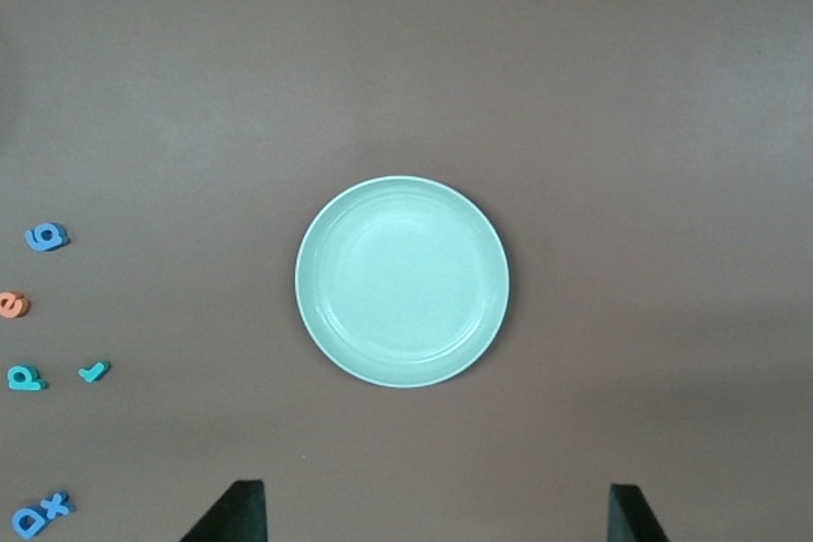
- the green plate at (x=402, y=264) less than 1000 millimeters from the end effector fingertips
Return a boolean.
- True
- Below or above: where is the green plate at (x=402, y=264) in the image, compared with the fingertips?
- Above
